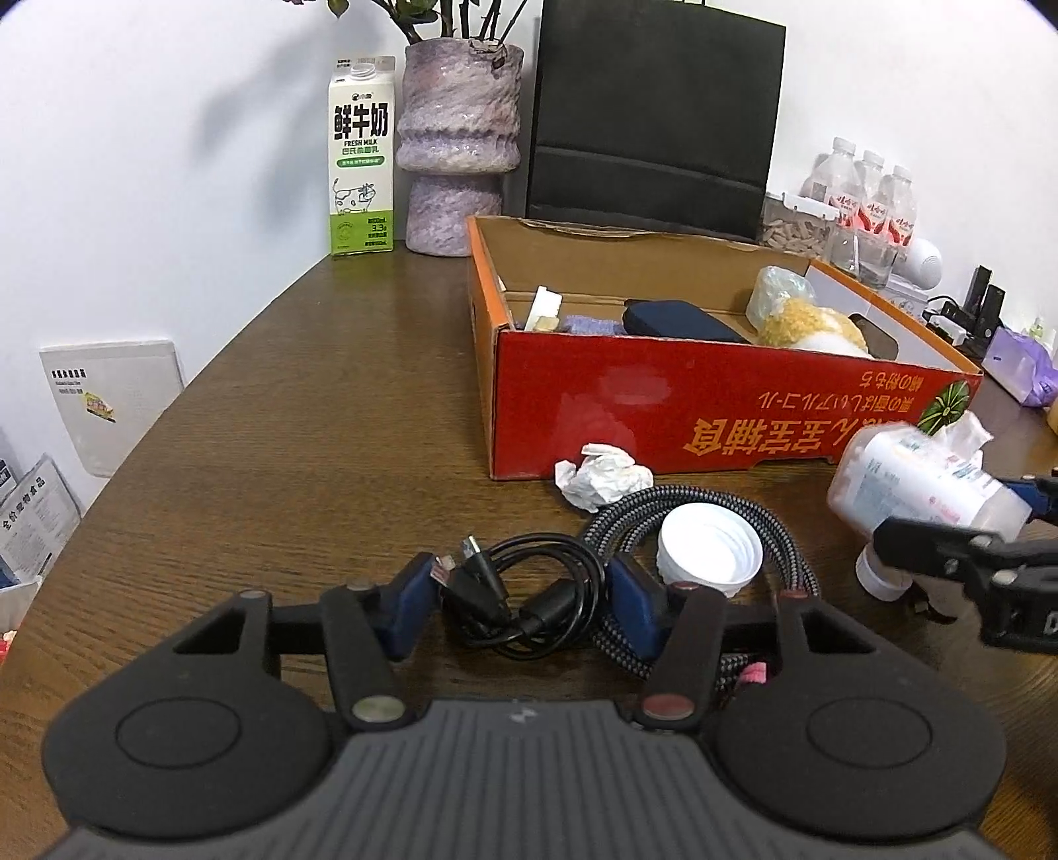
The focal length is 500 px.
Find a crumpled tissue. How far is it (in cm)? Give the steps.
Position in the image: (602, 477)
Endpoints: (561, 491), (633, 459)
Apparent size = sqrt((633 - 561)^2 + (491 - 459)^2) = 79 px
True size: about 3.2 cm
Depth = focal length * true size / apparent size = 500 * 3.2 / 79 = 20.3 cm
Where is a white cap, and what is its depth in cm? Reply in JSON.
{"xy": [711, 552], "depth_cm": 16.8}
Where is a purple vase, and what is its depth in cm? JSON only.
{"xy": [459, 145], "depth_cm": 42.0}
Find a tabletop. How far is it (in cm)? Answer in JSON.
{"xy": [297, 430], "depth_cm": 23.7}
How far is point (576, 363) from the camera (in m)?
0.181
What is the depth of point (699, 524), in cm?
17.8
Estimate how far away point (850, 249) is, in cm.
48.5
